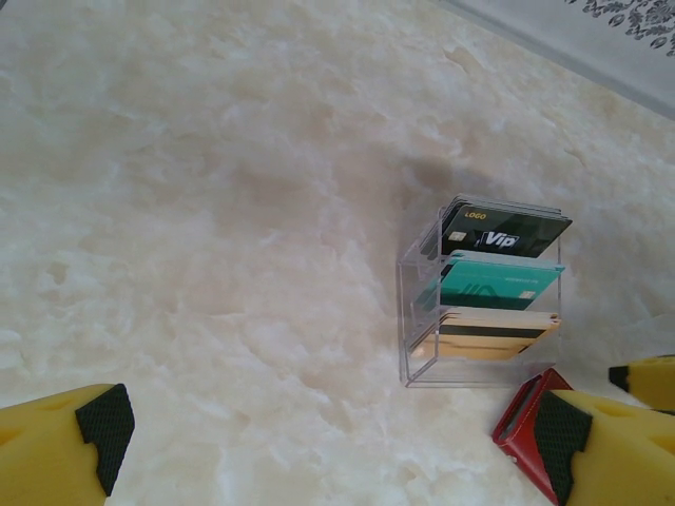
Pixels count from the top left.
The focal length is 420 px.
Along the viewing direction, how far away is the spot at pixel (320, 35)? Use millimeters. 373
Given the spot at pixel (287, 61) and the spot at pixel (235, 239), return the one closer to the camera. spot at pixel (235, 239)
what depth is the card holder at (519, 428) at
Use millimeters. 302
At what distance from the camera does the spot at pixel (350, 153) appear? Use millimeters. 346
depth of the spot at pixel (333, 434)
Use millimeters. 278
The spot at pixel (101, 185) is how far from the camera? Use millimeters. 280
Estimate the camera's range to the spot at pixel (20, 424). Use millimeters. 72
